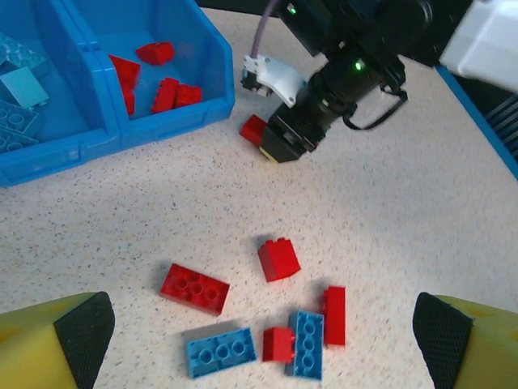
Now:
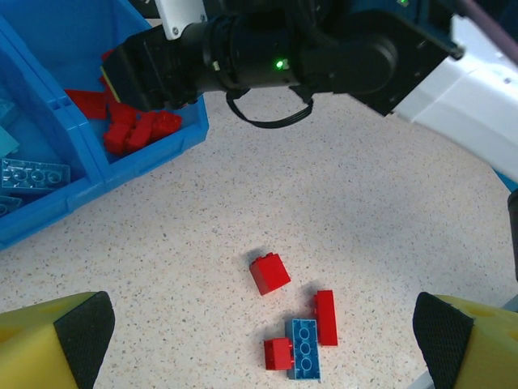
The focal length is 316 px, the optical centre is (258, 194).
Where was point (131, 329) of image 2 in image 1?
[124, 293]
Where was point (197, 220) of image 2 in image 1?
[209, 195]
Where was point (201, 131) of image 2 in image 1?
[226, 104]
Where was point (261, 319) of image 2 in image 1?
[263, 307]
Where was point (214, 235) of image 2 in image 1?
[225, 213]
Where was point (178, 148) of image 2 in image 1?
[200, 120]
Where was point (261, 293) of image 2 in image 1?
[267, 280]
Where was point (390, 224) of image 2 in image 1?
[413, 234]
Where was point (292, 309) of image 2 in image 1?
[299, 302]
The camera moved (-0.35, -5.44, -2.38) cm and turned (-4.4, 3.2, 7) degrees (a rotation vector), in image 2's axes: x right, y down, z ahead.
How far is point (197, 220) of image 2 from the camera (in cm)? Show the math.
Same point in image 1: (209, 195)
Lens distortion: small
Without the rotation = (209, 195) rotated by (4.4, -3.2, -7) degrees = (190, 178)
Shift in y = 178 - 220 = -42 px
Pixels from centre = 178 - 194 = -16 px
Depth = (focal length * move down - pixels from centre * move ahead) / shift = (316 * (-5.44) - (-16) * (-2.38)) / (-42) = (-1719.04 - 38.08) / (-42) = -1757.12 / (-42) = 41.8 cm
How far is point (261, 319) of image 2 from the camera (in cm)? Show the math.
Same point in image 1: (263, 307)
Lens distortion: small
Without the rotation = (263, 307) rotated by (4.4, -3.2, -7) degrees = (257, 280)
Shift in y = 280 - 319 = -39 px
Pixels from centre = 280 - 194 = 86 px
Depth = (focal length * move down - pixels from centre * move ahead) / shift = (316 * (-5.44) - 86 * (-2.38)) / (-39) = (-1719.04 - (-204.68)) / (-39) = -1514.36 / (-39) = 38.8 cm
